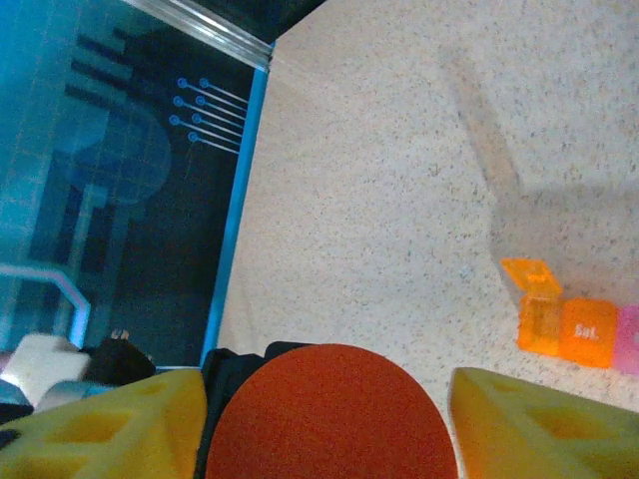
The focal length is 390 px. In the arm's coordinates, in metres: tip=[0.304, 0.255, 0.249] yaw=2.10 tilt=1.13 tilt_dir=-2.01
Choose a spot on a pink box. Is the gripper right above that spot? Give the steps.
Pink box: at (620, 361)
Going straight down, the gripper lands at: (326, 388)
Gap right in the image ≈ 0.005 m
Gap up in the image ≈ 0.016 m
Image right, in the arm's axes = (cos(yaw), sin(yaw)) = (cos(2.10), sin(2.10)) = (-0.505, 0.863)
Image up, in the arm's axes = (-sin(yaw), cos(yaw)) = (-0.863, -0.505)
Move = gap right · image right + gap up · image up = 0.005 · (-0.505, 0.863) + 0.016 · (-0.863, -0.505) = (-0.016, -0.004) m
Goal = tip + move = (0.304, 0.255) + (-0.016, -0.004) = (0.288, 0.251) m
Distance to move = √((-0.016)² + (-0.004)²) = 0.016 m
Lined up (within 0.02 m)? 0.016 < 0.02, so yes
